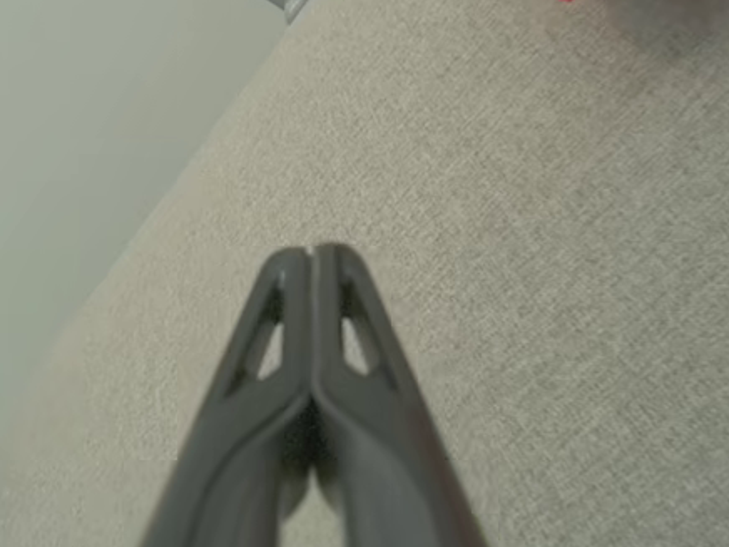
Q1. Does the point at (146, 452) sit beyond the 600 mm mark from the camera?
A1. nope

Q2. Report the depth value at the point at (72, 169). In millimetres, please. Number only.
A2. 890

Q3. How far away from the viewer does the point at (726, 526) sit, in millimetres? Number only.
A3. 178

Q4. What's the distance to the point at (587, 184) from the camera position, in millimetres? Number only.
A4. 233

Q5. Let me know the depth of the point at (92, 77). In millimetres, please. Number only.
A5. 826

